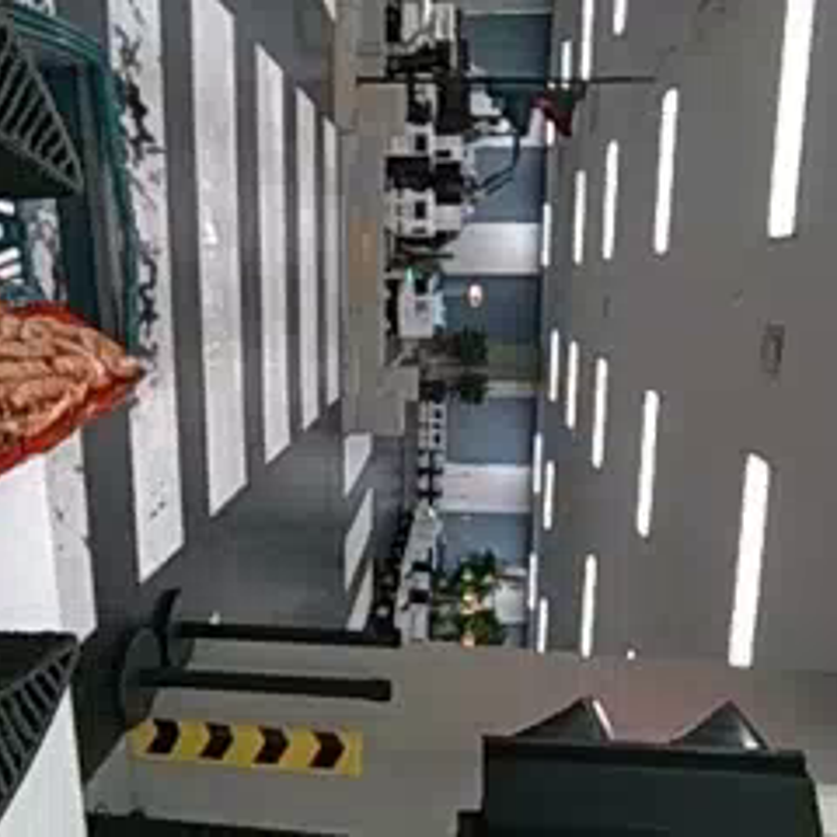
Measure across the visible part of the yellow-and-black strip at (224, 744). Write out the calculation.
Physical size ≈ 78.3 cm
Opposite edges: (130, 738), (360, 754)
Size in the image = √((360 − 130)² + (754 − 738)²) = 231 px
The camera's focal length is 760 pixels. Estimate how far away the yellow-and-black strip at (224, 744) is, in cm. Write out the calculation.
Distance from the camera = focal length × physical size ÷ size in the image = 760 × 78.3 ÷ 231 = 257.6 cm
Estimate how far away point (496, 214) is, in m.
12.168
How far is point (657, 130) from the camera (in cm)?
638.0
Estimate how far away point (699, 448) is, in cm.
511.3
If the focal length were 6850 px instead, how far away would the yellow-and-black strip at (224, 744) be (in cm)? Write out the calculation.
Distance from the camera = focal length × physical size ÷ size in the image = 6850 × 78.3 ÷ 231 = 2321.9 cm
